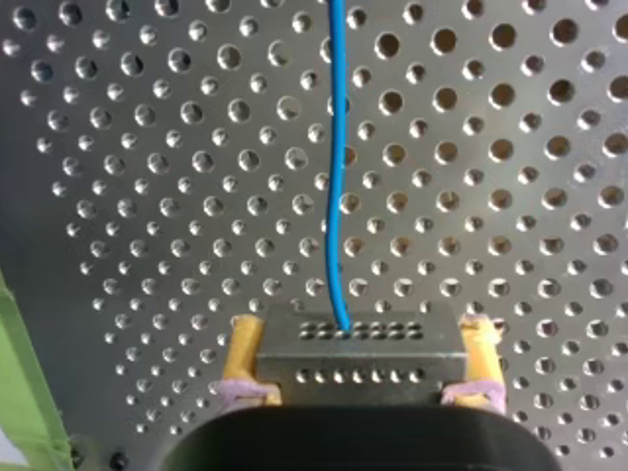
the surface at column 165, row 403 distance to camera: 31.9cm.
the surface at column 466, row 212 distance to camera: 23.4cm.
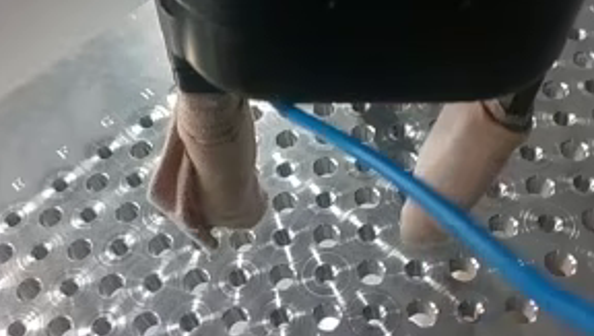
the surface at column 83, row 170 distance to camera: 23.8cm.
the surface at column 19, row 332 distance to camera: 20.2cm.
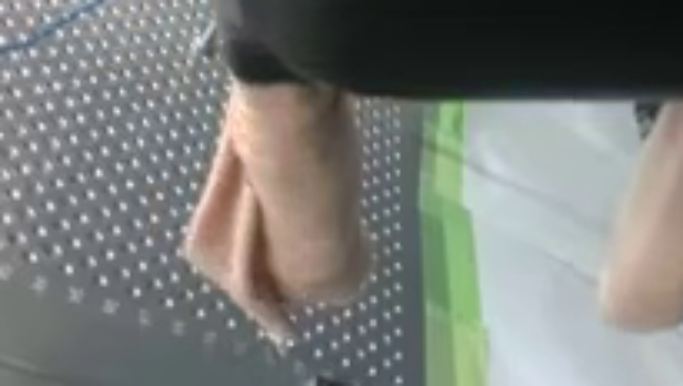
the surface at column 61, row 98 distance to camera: 65.6cm.
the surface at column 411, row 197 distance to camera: 76.3cm.
